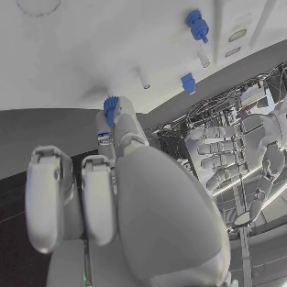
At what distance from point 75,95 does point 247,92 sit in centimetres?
89.9

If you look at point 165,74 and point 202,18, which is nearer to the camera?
point 202,18

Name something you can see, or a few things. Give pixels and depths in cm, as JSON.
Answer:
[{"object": "board", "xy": [120, 28], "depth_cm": 6.9}]

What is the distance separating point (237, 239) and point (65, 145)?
3.866m

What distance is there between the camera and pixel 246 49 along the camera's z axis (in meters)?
0.131

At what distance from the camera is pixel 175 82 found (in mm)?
188

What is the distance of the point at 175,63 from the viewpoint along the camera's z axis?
13.7cm

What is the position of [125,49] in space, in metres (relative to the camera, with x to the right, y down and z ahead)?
(-0.015, -0.060, 0.088)

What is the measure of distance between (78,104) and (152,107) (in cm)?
16.8

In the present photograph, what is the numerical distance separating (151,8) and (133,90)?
100mm

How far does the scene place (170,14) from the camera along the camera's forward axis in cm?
6.9

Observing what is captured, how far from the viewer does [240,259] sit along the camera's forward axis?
1839 mm

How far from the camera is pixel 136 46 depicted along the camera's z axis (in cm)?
9.0

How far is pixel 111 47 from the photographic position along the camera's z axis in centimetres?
8.1

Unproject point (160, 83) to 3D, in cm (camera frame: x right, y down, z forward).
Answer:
(2.3, -7.1, 17.1)

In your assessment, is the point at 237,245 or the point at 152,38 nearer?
the point at 152,38

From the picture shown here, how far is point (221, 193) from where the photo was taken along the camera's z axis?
3.929 metres

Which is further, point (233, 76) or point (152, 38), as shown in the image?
point (233, 76)
